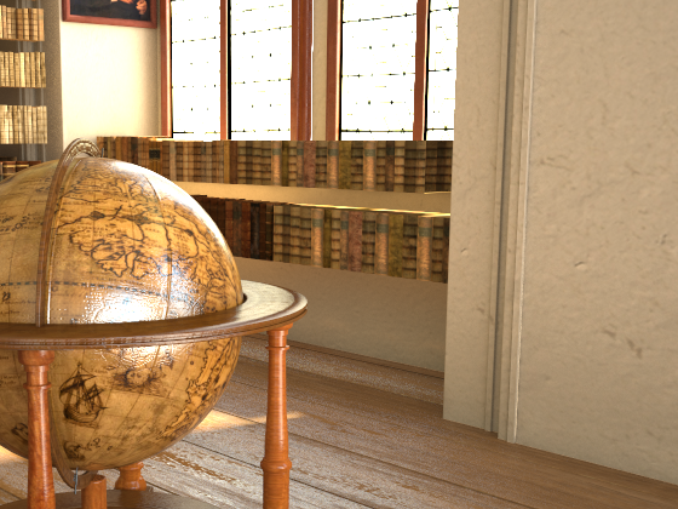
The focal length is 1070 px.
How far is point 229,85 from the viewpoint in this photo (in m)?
8.15

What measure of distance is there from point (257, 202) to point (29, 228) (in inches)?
174

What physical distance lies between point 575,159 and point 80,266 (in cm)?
286

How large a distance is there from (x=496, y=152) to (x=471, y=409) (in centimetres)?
130

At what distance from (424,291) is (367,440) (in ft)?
6.15

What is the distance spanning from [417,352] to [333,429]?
1696 millimetres

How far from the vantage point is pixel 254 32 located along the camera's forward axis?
791 cm

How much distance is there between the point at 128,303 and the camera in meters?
2.69

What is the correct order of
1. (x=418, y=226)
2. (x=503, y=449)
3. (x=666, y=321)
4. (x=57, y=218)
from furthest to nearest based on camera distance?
(x=418, y=226), (x=503, y=449), (x=666, y=321), (x=57, y=218)

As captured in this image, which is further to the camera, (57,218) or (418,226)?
(418,226)

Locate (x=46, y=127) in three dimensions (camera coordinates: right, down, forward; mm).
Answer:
(-2231, -970, 8136)

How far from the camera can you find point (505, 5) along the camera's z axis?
17.2ft

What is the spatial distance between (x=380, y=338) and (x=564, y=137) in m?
2.60

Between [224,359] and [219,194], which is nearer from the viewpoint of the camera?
[224,359]

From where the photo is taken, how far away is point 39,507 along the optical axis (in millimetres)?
2552

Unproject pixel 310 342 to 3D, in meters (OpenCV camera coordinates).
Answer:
(-0.20, 0.63, 7.71)

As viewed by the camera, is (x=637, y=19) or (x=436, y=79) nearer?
(x=637, y=19)

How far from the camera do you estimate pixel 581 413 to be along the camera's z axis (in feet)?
16.3

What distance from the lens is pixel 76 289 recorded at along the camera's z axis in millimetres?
2656

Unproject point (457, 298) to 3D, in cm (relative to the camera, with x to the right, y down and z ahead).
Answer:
(60, 23, 556)

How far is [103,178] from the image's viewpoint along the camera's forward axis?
113 inches

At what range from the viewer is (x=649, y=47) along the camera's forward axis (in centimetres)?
465

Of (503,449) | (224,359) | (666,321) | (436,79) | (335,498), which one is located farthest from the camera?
(436,79)
